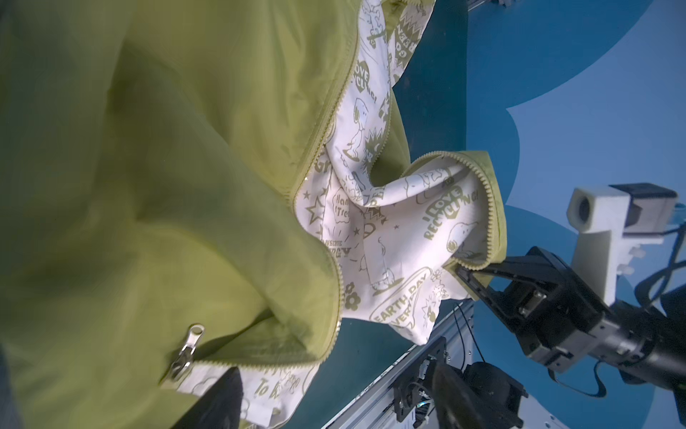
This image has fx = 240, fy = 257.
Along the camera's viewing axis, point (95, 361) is five inches out.
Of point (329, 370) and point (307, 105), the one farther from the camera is point (329, 370).
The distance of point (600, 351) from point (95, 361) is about fourteen inches.
